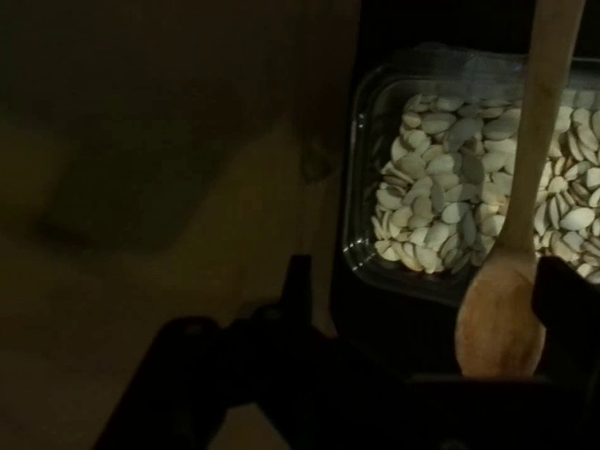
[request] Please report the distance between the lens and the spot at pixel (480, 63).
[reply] 276 mm
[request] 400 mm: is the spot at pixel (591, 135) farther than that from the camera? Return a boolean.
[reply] false
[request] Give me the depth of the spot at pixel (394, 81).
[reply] 260 mm
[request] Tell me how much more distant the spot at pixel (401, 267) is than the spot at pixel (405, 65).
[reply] 46 mm
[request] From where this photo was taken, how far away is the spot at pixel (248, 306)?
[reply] 427 mm
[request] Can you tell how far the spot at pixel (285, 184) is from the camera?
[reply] 417 mm
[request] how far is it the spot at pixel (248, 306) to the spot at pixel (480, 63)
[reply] 280 mm
